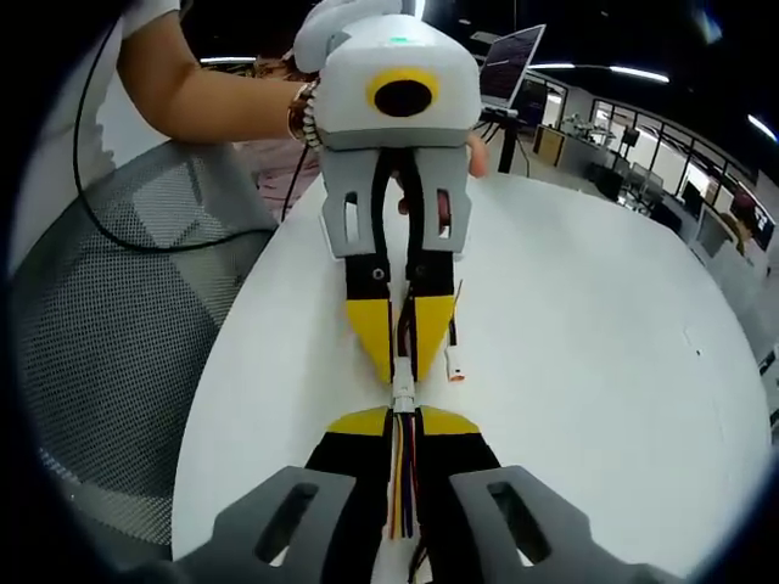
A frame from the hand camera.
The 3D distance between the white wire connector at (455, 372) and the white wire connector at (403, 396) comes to 5.4 cm.
